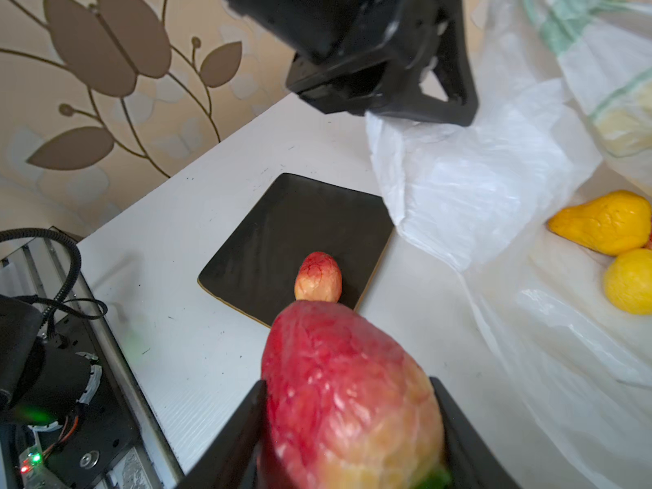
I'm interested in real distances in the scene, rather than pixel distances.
### Judging from the image, how far is the spot at (243, 109) from the spot at (53, 155)? Tell me briefly.
My estimate is 33.9 cm.

### Is the red-and-yellow fruit at (341, 381) out past 4 cm from the camera? (yes/no)
yes

### Distance of the spot at (53, 155) from the lens? Tell me briefly.
46.7 cm from the camera.

### how far past the spot at (621, 404) is the spot at (242, 290), depth-wise
Tell me briefly.
The gap is 12.8 cm.

